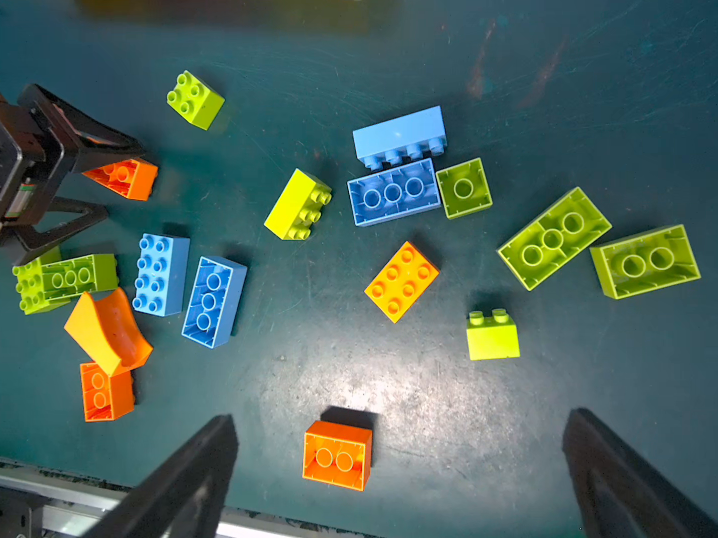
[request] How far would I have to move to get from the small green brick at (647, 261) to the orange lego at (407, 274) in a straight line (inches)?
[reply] 6.0 inches.
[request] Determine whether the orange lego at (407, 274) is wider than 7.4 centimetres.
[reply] No.
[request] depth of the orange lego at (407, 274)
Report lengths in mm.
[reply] 245 millimetres.
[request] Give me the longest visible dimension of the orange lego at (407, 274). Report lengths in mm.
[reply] 48 millimetres.
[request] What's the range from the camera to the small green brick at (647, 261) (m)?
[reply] 0.211 metres.
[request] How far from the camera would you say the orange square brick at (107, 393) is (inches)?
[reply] 11.8 inches.
